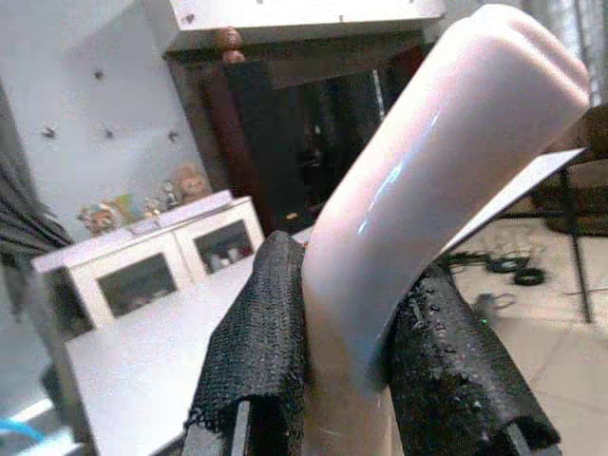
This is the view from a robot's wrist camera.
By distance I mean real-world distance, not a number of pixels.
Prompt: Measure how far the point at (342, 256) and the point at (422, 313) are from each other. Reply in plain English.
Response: They're about 0.7 inches apart.

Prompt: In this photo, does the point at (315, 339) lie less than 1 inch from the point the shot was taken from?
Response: No.

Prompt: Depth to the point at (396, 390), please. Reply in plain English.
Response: Somewhere near 2.6 inches.

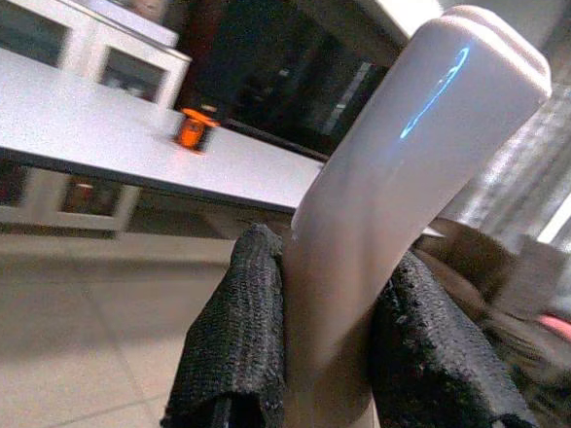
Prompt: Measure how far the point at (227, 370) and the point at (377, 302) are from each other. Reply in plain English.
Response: They're about 1.2 inches apart.

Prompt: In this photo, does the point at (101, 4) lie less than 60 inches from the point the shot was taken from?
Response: Yes.

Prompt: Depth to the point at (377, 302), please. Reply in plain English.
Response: Somewhere near 2.8 inches.

